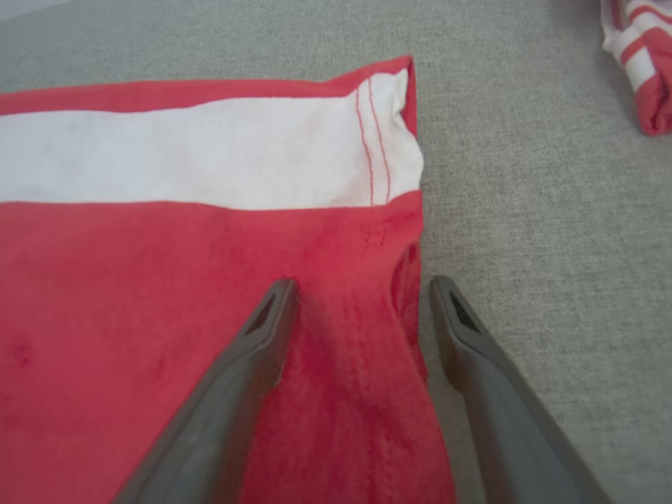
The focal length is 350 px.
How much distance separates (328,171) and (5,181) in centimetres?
14.6

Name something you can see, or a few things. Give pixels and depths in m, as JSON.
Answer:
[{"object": "garment", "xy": [100, 279], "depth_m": 0.127}]

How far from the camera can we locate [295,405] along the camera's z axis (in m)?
0.094

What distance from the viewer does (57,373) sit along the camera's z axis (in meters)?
0.116

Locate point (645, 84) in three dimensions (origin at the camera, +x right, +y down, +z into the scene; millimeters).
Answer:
(99, -55, 101)

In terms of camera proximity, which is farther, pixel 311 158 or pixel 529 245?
pixel 311 158

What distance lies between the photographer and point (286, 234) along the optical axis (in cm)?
12.0

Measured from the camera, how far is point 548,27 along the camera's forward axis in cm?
14.0

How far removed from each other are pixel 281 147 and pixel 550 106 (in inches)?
3.93

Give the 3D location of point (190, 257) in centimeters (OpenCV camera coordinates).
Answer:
(-4.9, 0.2, 12.4)

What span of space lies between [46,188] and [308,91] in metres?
0.117

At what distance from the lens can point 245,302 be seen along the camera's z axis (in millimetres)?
113

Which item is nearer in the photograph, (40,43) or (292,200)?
(292,200)

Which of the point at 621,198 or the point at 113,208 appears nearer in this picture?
the point at 621,198

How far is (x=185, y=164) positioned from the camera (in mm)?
142

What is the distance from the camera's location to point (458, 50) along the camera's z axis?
14.5 cm

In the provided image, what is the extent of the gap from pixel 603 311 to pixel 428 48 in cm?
12.6

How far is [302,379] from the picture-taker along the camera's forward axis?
9.7cm
